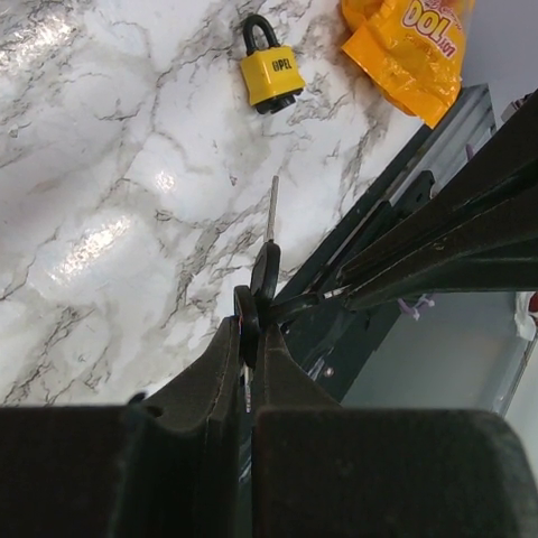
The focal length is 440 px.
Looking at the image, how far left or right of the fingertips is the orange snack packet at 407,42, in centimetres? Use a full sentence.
To line the gripper up with the orange snack packet at 407,42, it needs to move 13.1 centimetres right.
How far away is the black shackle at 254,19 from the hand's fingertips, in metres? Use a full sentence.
The black shackle at 254,19 lies roughly 0.279 metres from the fingertips.
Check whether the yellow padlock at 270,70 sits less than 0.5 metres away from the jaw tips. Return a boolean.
true
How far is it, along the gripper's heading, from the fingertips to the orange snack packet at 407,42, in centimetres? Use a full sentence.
Only counting the approach direction, the orange snack packet at 407,42 is forward of the fingertip plane by 34.1 centimetres.
